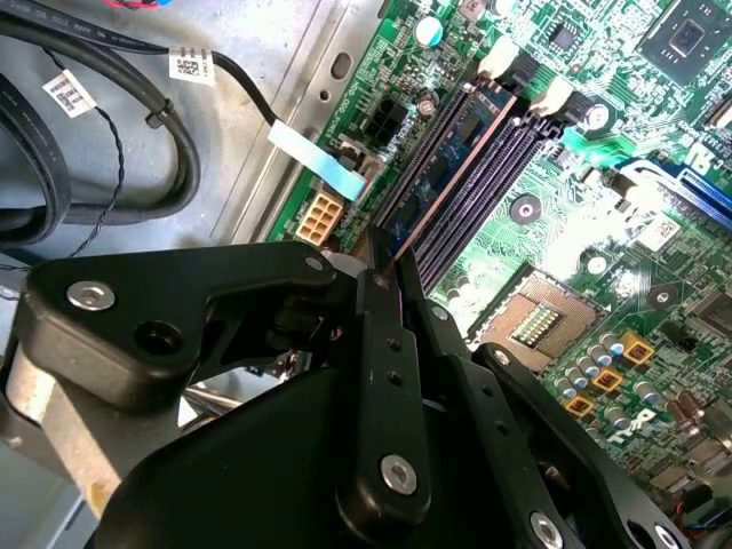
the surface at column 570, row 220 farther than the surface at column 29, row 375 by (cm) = 10.6
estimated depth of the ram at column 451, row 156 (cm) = 15.5
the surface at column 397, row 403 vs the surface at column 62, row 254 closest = surface at column 397, row 403
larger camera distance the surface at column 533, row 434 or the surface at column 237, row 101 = surface at column 237, row 101
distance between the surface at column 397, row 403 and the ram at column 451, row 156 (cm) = 10.3
